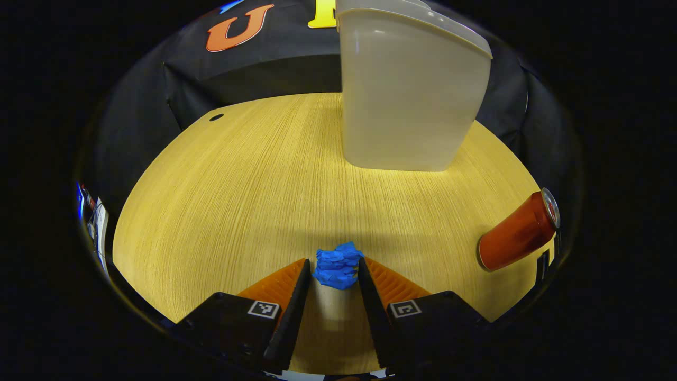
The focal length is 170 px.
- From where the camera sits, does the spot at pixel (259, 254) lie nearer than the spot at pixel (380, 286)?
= No.
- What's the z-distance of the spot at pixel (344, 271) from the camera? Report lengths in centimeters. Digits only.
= 13.4
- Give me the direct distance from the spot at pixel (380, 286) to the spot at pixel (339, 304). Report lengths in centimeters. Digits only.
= 7.0
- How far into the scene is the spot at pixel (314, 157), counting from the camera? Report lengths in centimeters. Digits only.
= 27.2
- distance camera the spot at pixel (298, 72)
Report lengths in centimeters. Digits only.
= 36.1
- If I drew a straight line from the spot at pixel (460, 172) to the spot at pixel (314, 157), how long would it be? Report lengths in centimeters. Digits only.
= 27.5
